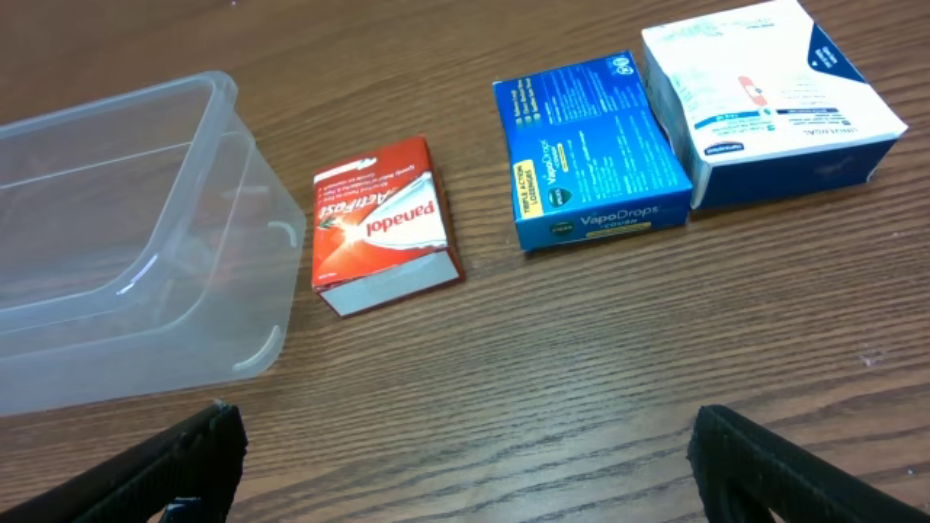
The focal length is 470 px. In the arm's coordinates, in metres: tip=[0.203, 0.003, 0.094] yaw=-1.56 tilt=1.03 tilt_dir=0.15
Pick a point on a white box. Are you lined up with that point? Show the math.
White box: pixel (770, 93)
Going straight down, the gripper lands at: (523, 501)
Gap right in the image ≈ 0.130 m
Gap up in the image ≈ 0.160 m
Image right, in the arm's axes = (cos(yaw), sin(yaw)) = (cos(-1.56), sin(-1.56)) = (0.011, -1.000)
Image up, in the arm's axes = (-sin(yaw), cos(yaw)) = (1.000, 0.011)
Move = gap right · image right + gap up · image up = 0.130 · (0.011, -1.000) + 0.160 · (1.000, 0.011) = (0.161, -0.128) m
Target = tip + move = (0.203, 0.003) + (0.161, -0.128) = (0.364, -0.125) m
Distance to move = √(0.161² + (-0.128)²) = 0.206 m
Lined up (within 0.02 m)? 0.206 ≥ 0.02, so no
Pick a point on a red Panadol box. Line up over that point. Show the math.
Red Panadol box: pixel (381, 224)
Going straight down, the gripper lands at: (523, 501)
Gap right in the image ≈ -0.061 m
Gap up in the image ≈ 0.125 m
Image right, in the arm's axes = (cos(yaw), sin(yaw)) = (cos(-1.56), sin(-1.56)) = (0.011, -1.000)
Image up, in the arm's axes = (-sin(yaw), cos(yaw)) = (1.000, 0.011)
Move = gap right · image right + gap up · image up = -0.061 · (0.011, -1.000) + 0.125 · (1.000, 0.011) = (0.124, 0.062) m
Target = tip + move = (0.203, 0.003) + (0.124, 0.062) = (0.327, 0.065) m
Distance to move = √(0.124² + 0.062²) = 0.139 m
Lined up already (within 0.02 m)? 0.139 ≥ 0.02, so no
